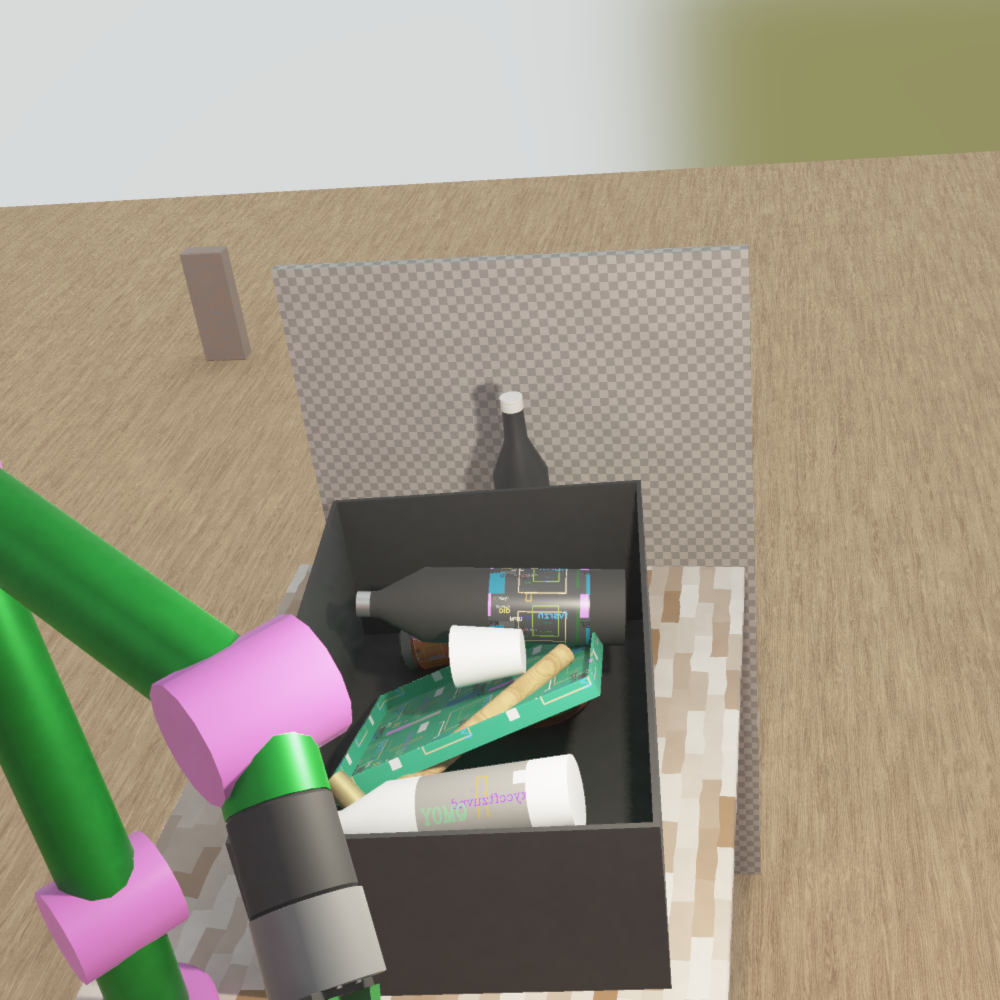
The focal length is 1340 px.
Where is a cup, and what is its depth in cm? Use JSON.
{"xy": [485, 654], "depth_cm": 145.5}
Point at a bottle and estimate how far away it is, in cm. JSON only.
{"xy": [505, 603], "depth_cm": 151.4}
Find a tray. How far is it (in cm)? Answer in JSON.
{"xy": [450, 708], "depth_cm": 156.2}
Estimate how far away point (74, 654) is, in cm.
326.1
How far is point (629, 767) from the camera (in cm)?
156.9
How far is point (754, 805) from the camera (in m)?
2.343
